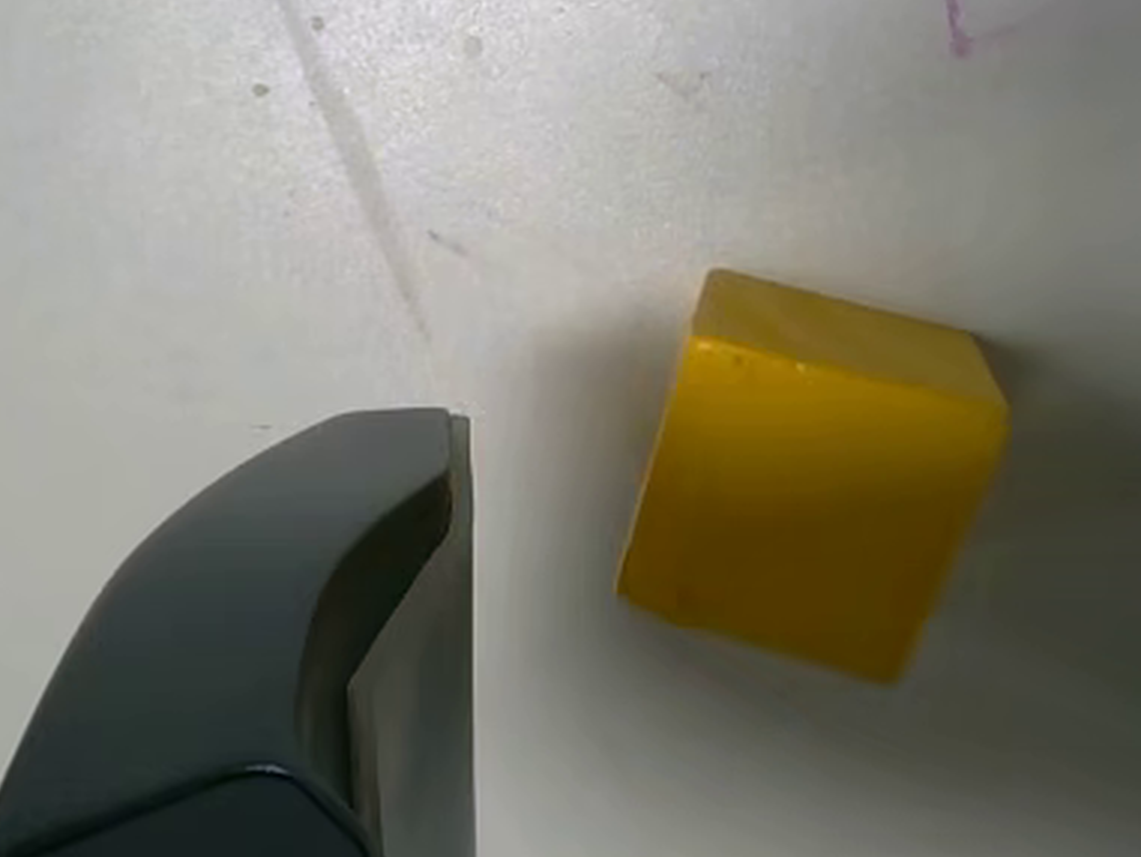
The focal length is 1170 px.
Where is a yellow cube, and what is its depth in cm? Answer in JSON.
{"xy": [834, 432], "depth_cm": 14.3}
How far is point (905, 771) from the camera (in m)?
0.201
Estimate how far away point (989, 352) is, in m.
0.166
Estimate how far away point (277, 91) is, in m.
0.179
